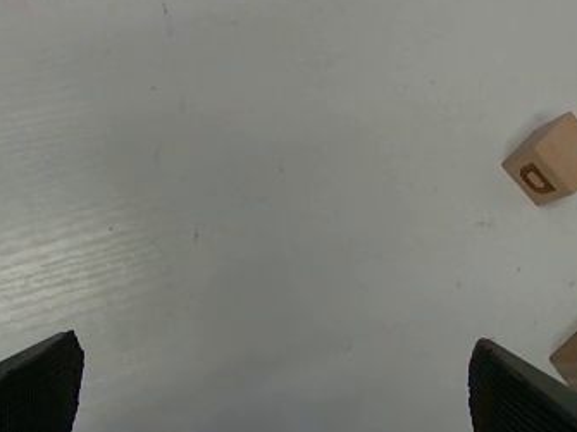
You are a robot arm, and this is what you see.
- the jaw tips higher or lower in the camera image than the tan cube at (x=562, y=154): lower
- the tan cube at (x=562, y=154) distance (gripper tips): 9 inches
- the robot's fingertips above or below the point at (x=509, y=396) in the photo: above
